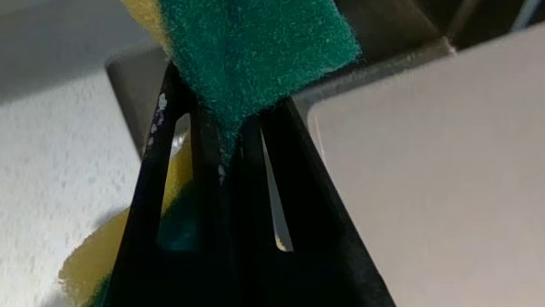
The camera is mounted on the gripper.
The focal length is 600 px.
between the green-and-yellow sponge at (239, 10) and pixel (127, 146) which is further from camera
Pixel (127, 146)
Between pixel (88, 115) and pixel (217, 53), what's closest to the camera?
Pixel (217, 53)
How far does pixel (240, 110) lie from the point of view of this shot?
About 3.7 inches
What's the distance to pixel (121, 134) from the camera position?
About 22.4 inches
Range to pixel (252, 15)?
About 3.6 inches
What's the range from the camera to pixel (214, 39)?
About 3.6 inches
